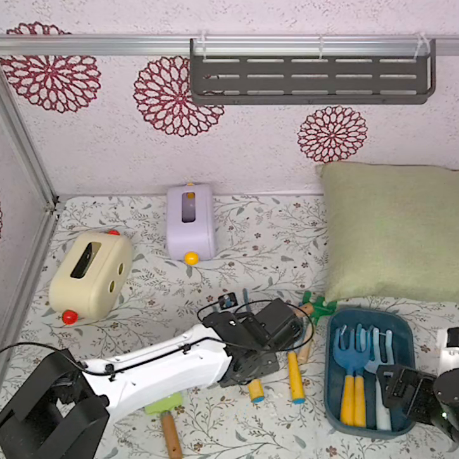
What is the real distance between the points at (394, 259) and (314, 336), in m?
0.229
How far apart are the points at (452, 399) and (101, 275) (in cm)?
68.7
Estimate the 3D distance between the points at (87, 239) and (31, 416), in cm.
61.1
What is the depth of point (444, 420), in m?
0.634
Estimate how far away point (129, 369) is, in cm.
49.6
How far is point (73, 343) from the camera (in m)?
0.976
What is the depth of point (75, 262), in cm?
98.0
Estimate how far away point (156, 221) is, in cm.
119.0
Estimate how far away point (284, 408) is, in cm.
89.2
